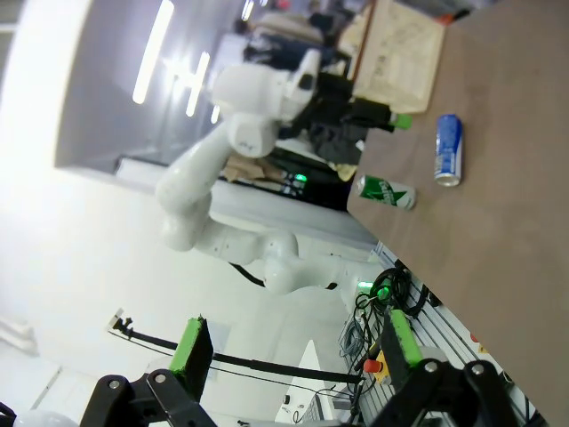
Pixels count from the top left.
estimated depth of the spot at (x=252, y=216): 1.7 m
the spot at (x=230, y=306) to the spot at (x=498, y=165) straight line: 1.5 m
which farther the spot at (x=524, y=269) or the spot at (x=124, y=101): the spot at (x=124, y=101)
the spot at (x=62, y=334) camera range: 1.8 m
how much farther the spot at (x=230, y=306) is than the spot at (x=498, y=165): 1.3 m
the spot at (x=150, y=65) observed depth: 1.8 m
